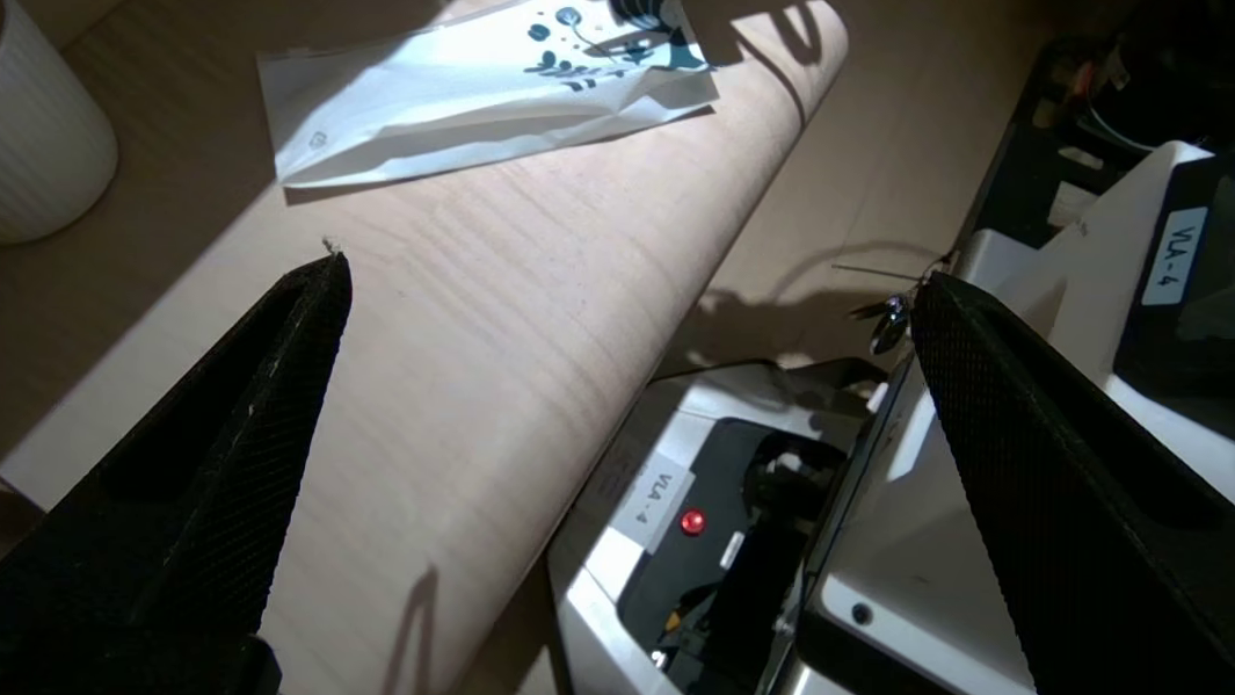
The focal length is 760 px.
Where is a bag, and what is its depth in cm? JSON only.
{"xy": [492, 85], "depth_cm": 42.2}
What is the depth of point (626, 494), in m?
0.86
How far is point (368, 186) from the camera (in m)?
0.39
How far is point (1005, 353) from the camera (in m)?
0.10
